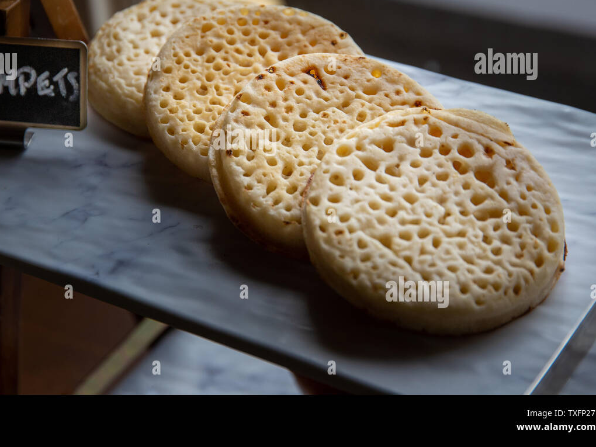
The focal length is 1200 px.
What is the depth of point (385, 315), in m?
0.43
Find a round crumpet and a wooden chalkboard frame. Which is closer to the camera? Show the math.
Round crumpet: pixel (435, 222), depth ~ 43.8 cm
Wooden chalkboard frame: pixel (2, 41), depth ~ 50.8 cm
Compare the depths: 43.8 < 50.8
Answer: round crumpet
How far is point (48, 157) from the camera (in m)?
0.52
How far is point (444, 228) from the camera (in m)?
0.44
